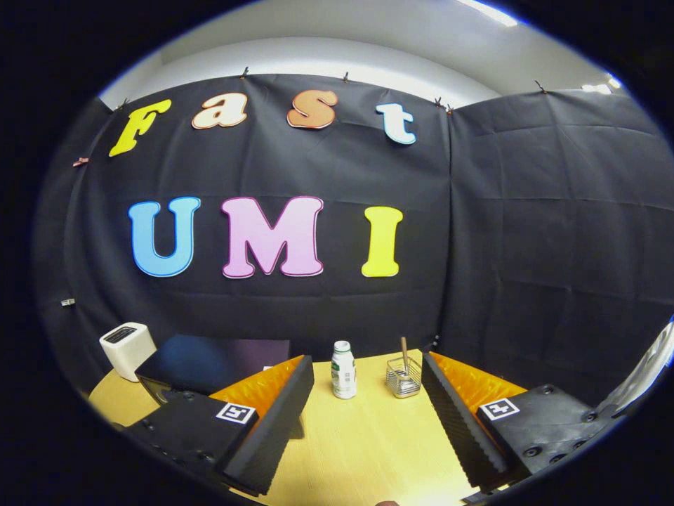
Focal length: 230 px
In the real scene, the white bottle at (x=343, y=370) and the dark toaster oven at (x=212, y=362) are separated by 29.6 cm, point to point.
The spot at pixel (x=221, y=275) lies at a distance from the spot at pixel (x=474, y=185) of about 111.3 cm.
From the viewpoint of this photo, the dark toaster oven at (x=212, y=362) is 36.7 cm away.
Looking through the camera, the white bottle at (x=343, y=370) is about 46.9 cm away.
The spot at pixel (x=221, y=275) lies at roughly 73.8 cm from the camera.
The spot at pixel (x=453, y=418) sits 6.5 cm from the camera.
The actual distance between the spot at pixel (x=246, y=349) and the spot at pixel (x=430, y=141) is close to 121.6 cm.
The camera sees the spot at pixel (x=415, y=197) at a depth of 93.3 cm.
